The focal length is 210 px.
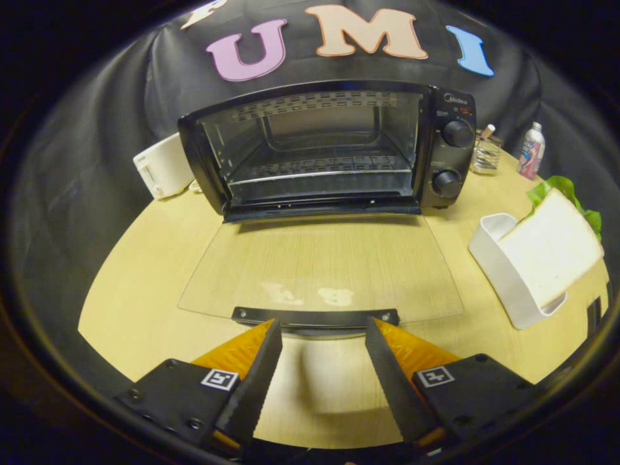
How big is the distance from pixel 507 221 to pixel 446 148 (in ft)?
0.429

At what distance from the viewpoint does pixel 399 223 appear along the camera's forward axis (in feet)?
0.846

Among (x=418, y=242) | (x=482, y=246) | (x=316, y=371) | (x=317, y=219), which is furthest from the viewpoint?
(x=317, y=219)

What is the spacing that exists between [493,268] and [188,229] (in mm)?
424

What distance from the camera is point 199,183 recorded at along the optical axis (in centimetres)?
23.7

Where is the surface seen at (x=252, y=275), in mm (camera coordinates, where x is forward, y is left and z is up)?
(226, 64, -54)

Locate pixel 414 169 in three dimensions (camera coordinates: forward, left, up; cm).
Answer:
(22.3, -12.3, 8.9)

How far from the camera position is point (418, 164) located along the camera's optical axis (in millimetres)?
212

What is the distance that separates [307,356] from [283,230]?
0.179 meters

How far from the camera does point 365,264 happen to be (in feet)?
0.710

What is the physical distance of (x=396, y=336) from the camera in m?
0.104

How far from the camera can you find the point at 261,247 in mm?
257

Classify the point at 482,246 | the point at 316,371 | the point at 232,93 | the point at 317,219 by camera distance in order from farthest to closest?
the point at 232,93 > the point at 317,219 > the point at 482,246 > the point at 316,371

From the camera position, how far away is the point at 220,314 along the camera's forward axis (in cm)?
19.1

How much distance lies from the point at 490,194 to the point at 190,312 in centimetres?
51.9

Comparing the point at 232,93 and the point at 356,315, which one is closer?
the point at 356,315

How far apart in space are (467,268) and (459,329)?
0.280ft

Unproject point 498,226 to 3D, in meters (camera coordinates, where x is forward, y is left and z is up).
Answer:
(0.187, -0.235, 0.013)

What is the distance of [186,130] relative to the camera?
18.1cm

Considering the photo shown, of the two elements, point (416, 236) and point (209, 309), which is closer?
point (209, 309)

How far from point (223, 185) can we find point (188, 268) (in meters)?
0.133

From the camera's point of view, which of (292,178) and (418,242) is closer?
(418,242)

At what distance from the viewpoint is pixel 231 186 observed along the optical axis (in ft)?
0.885
